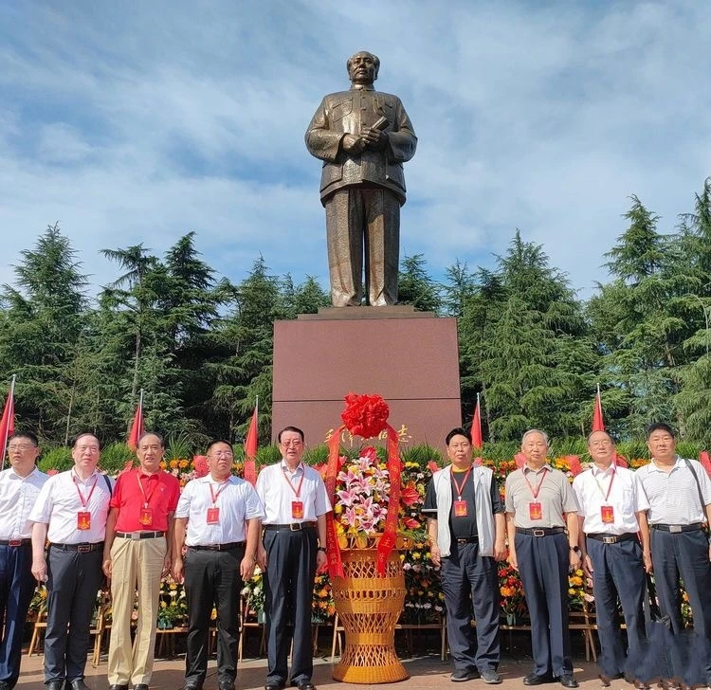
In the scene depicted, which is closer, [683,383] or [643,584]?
[643,584]

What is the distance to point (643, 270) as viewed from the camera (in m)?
21.3

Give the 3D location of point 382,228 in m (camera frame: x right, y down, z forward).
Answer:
(0.27, -1.15, 6.63)

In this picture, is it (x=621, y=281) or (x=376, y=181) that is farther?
(x=621, y=281)

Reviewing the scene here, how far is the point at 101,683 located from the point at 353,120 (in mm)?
5284

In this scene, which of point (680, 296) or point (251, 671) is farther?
point (680, 296)

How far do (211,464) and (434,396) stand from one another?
7.93ft

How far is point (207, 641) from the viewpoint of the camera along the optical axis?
3803mm

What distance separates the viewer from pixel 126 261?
24.7m

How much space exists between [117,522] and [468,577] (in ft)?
7.00

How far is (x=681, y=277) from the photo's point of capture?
20.0 m

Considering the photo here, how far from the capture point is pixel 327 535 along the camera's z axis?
160 inches

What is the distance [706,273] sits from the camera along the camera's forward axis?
20.6 metres

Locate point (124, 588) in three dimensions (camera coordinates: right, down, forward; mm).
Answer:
(-1305, 1374, 3789)

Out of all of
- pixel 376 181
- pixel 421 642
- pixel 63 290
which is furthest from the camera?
pixel 63 290

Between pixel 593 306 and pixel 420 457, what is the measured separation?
70.0ft

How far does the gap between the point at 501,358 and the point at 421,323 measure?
17.0 metres

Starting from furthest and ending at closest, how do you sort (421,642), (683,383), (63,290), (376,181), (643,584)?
(63,290) > (683,383) > (376,181) > (421,642) > (643,584)

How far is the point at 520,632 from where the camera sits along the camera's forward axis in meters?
5.13

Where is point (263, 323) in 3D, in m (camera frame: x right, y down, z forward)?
(-3.53, -0.81, 25.58)

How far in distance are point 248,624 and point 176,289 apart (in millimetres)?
20150

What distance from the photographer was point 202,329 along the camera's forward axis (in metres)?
24.4

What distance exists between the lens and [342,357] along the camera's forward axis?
19.8 ft
